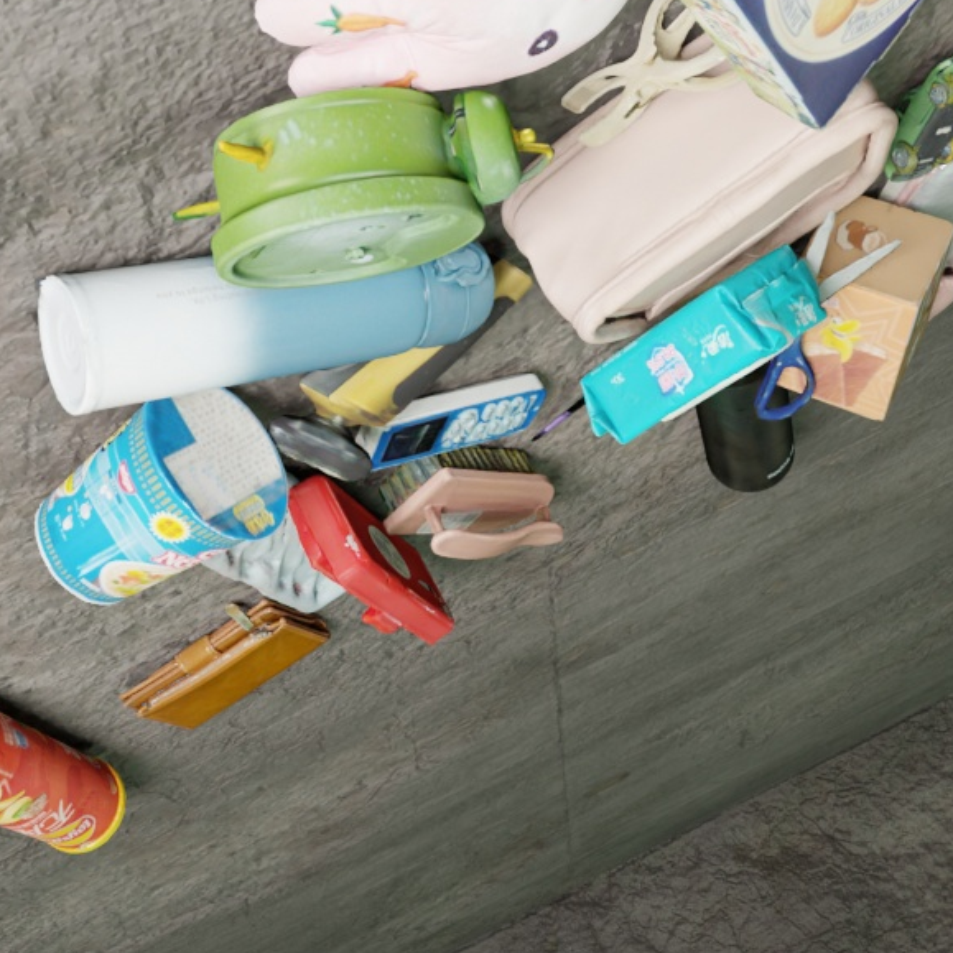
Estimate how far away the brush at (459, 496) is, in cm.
101.3
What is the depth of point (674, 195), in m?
0.787
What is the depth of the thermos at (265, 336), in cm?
72.4
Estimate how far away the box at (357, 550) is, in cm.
97.6
